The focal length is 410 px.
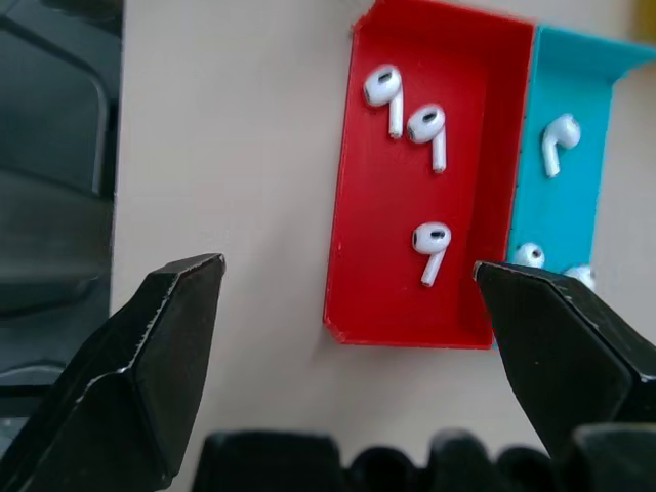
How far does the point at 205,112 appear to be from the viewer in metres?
0.179

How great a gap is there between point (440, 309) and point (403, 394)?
0.152 feet

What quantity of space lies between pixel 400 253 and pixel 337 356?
58 mm

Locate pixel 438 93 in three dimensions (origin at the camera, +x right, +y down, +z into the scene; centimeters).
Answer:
(5.6, -7.3, 19.5)

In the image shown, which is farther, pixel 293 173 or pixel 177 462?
pixel 293 173

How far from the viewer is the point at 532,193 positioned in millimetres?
206

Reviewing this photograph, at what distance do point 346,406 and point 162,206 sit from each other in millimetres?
128

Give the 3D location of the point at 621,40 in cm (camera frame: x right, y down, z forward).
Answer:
(15.8, -10.8, 21.2)

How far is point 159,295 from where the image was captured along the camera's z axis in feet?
0.226

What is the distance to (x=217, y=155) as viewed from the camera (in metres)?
0.182

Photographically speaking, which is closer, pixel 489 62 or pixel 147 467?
pixel 147 467

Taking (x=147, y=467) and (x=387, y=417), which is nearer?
(x=147, y=467)

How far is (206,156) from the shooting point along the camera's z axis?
181 millimetres

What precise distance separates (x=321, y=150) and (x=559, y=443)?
0.487 ft

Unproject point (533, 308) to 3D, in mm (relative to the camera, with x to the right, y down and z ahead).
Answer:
(41, 12, 78)

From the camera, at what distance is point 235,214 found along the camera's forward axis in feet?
0.605

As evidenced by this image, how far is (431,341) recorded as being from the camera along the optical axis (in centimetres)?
17.5

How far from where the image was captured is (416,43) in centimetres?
19.1

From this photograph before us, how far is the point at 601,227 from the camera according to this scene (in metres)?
0.215

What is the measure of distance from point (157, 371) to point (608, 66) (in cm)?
24.0

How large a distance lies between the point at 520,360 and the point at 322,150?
132 mm
